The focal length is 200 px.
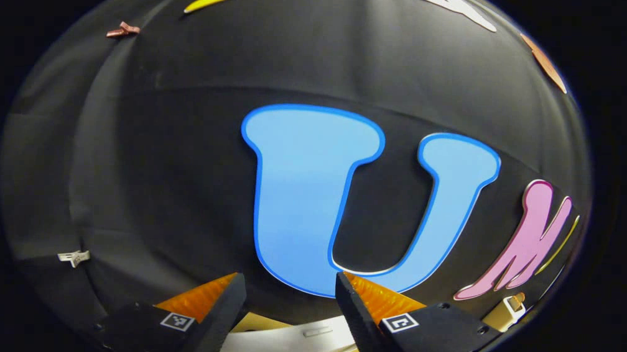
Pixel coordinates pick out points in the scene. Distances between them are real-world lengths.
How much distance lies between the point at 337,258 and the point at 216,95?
12.43 inches

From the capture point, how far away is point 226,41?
215 millimetres

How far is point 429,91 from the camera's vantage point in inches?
7.79

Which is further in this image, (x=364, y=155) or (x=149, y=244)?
(x=149, y=244)

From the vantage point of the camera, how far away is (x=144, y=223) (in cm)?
31.9

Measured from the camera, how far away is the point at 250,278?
299 millimetres

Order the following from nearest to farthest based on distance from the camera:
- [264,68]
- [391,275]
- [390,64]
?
[390,64] < [264,68] < [391,275]

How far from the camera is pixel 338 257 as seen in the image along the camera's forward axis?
0.26 meters

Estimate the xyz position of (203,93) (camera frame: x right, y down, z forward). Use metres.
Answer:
(-0.158, -0.143, 0.240)

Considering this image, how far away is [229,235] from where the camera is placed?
11.09 inches

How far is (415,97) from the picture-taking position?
0.667 ft

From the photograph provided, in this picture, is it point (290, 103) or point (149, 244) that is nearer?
point (290, 103)

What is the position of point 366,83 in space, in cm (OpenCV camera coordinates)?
(6.6, -12.6, 21.0)

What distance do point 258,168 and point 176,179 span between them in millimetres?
161

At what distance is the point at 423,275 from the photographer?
9.50 inches

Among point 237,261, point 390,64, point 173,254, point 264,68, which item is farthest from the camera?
point 173,254

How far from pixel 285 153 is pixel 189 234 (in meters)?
0.25

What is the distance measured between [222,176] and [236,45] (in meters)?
0.23

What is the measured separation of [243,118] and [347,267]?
277 millimetres

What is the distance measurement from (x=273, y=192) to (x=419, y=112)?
0.712 feet

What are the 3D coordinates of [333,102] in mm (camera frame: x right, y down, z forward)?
(25, -98, 221)

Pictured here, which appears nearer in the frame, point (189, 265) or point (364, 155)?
point (364, 155)

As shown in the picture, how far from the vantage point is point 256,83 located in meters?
0.23
